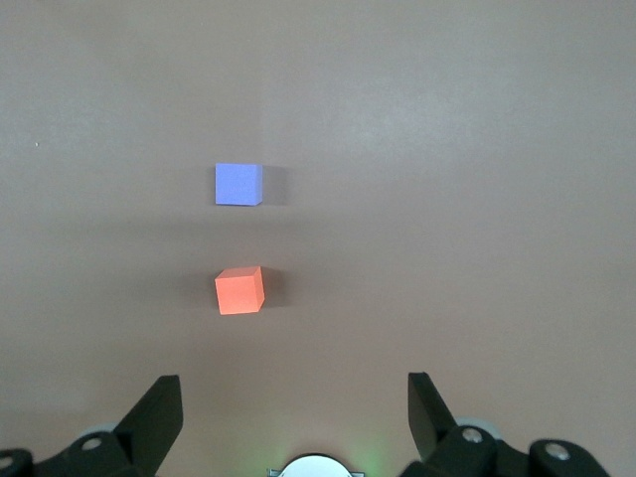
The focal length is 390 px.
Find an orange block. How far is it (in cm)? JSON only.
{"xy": [239, 285], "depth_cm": 60.1}
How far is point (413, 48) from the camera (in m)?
0.579
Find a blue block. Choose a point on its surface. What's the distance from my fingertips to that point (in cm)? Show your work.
Where the fingertips would meet: pixel (295, 380), depth ≈ 16.4 cm
Blue block: pixel (239, 181), depth ≈ 57.0 cm
Ahead = object depth − fingertip depth = 57.0 − 16.4 = 40.6 cm
Right of the fingertips ≈ -10.8 cm
Down from the fingertips ≈ -14.7 cm
Total distance = √(ahead² + right² + down²) = √(40.6² + (-10.8)² + (-14.7)²) = 44.5 cm
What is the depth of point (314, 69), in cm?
59.0
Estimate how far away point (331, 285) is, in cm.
66.1
